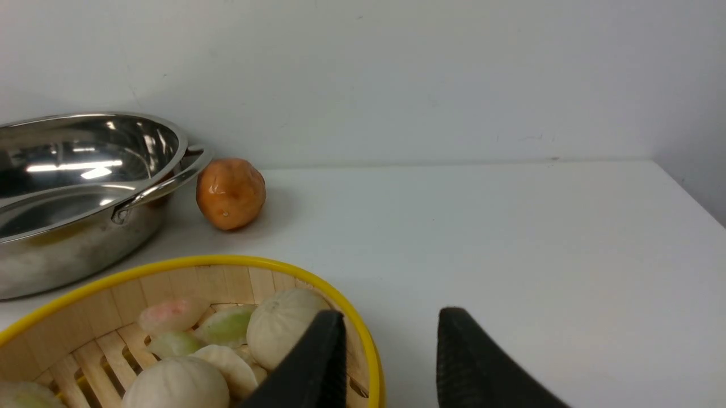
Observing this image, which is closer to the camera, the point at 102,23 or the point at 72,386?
the point at 72,386

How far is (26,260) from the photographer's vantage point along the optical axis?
380 mm

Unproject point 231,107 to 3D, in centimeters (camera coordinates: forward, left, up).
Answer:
(58.6, 16.2, 12.0)

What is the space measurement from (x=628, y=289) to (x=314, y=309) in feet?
0.794

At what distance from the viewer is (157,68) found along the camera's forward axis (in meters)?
0.564

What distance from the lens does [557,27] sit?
0.517m

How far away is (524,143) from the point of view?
0.589m

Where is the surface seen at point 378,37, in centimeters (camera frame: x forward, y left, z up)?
(53.4, -0.5, 18.2)

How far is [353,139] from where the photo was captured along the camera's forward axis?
59.9cm

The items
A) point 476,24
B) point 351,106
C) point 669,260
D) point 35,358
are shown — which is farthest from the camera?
point 351,106

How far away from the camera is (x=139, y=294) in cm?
33.8

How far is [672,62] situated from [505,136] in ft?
0.588

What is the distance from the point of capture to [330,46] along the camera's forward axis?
541mm

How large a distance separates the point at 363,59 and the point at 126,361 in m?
0.368

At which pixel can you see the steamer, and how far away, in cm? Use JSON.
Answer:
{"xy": [188, 264], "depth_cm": 34.8}

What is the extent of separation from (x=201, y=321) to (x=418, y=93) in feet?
1.117

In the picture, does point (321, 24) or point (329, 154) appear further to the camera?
point (329, 154)

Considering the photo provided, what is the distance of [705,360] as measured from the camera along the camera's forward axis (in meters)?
0.324
